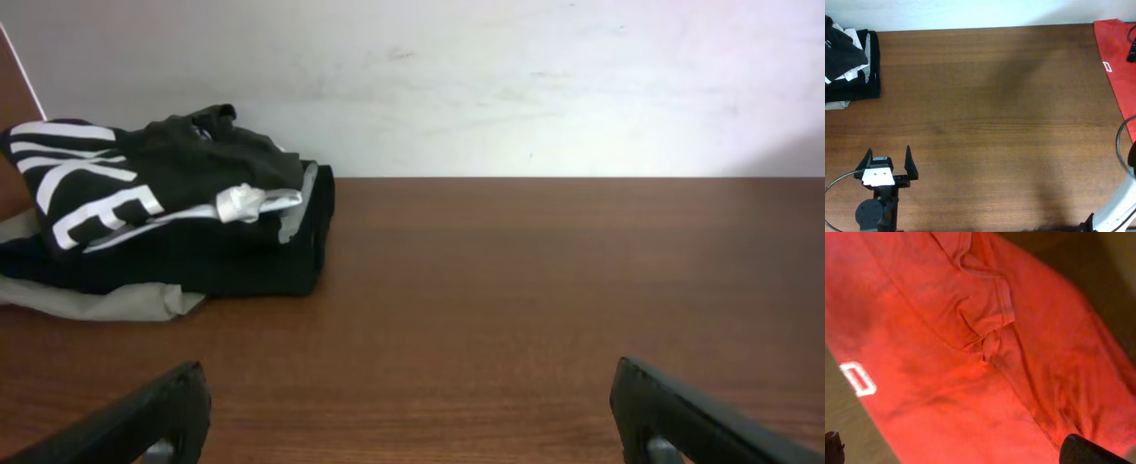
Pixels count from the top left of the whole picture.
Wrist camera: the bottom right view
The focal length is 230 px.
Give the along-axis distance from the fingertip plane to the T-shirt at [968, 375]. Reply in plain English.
16.3 cm or so.
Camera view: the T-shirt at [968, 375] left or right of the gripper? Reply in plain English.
That's right.
